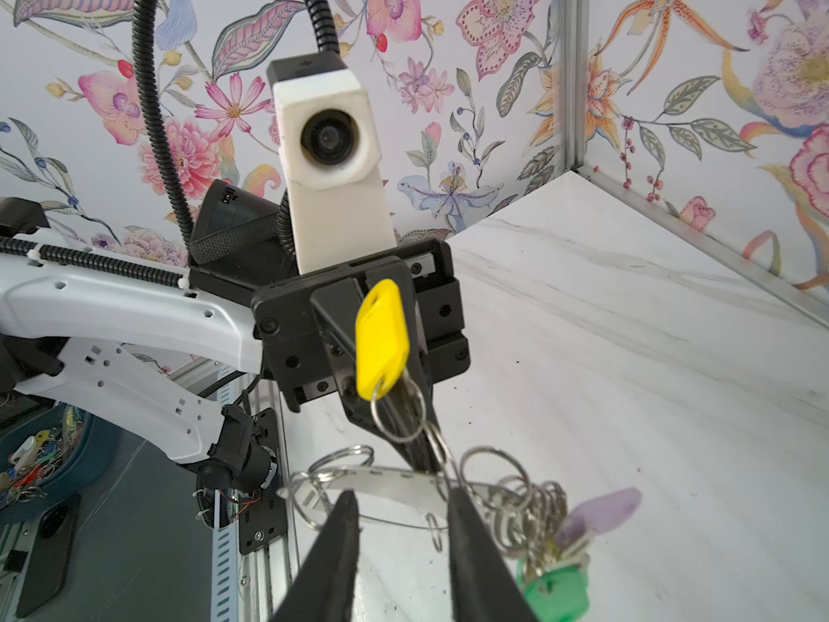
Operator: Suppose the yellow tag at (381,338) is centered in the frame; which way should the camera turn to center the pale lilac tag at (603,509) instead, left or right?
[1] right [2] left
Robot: 1
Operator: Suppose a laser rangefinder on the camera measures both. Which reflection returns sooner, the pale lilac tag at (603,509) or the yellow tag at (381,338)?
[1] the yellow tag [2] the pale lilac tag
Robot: 1
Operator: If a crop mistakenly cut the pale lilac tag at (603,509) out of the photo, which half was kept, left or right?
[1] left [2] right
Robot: 1
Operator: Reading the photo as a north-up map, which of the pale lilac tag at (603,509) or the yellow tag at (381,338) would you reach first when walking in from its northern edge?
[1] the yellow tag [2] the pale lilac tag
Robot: 1
